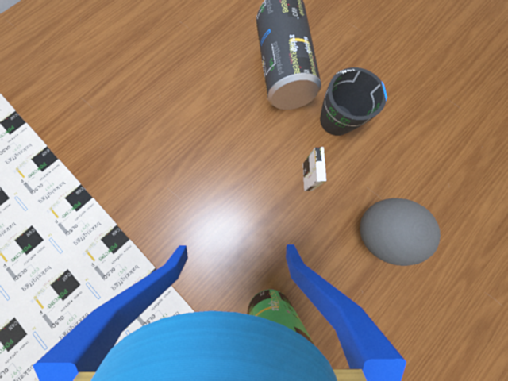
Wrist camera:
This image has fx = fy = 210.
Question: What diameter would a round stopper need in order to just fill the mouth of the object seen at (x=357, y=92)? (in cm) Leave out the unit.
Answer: 5.7

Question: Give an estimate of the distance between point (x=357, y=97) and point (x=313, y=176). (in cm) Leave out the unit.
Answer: 12.9

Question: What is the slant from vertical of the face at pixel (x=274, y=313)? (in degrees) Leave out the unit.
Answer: 0

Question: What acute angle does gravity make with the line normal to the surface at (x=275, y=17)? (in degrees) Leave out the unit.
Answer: 26

